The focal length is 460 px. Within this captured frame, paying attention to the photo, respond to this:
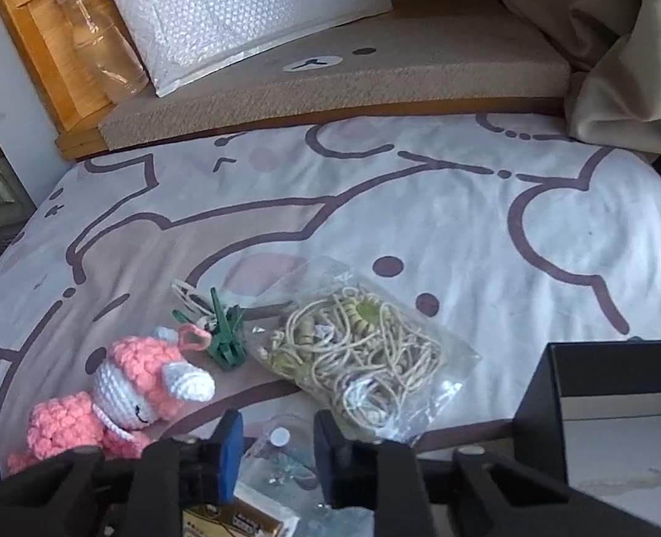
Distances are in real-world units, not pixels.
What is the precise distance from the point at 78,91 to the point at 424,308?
54.6 cm

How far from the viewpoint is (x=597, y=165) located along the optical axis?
37.1 cm

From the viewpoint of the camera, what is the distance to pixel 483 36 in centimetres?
48.2

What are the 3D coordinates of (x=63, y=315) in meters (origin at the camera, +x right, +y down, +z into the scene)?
(-0.222, 0.036, 0.334)

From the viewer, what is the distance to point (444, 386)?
0.777 feet

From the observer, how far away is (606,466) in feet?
0.615

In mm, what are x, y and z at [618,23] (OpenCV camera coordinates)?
(331, -281, 386)

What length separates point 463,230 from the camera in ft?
1.080

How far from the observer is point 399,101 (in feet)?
1.514

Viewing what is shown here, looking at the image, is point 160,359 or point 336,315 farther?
point 336,315

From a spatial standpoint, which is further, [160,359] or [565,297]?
[565,297]

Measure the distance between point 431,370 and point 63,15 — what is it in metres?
0.607

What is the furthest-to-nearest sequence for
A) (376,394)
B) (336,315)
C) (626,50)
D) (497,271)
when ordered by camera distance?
1. (626,50)
2. (497,271)
3. (336,315)
4. (376,394)

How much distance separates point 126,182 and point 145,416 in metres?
0.329

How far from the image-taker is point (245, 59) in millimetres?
550

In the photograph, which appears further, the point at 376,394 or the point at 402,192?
the point at 402,192

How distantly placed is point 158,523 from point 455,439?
193mm

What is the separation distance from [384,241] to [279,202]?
0.346 ft

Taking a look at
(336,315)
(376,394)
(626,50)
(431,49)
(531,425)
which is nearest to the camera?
(531,425)

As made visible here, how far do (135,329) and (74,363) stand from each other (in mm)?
54

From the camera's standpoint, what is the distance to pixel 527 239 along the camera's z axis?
31.3cm

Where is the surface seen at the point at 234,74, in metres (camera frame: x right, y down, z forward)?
(-0.111, -0.236, 0.510)

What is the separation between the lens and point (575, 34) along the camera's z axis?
1.472 ft
